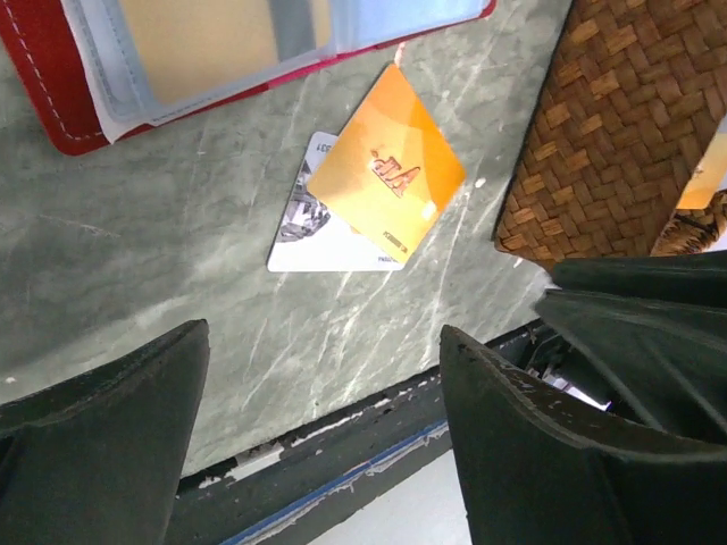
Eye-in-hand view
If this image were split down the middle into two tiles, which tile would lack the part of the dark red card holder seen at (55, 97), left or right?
right
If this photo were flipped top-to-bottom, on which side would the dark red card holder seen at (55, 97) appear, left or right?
left
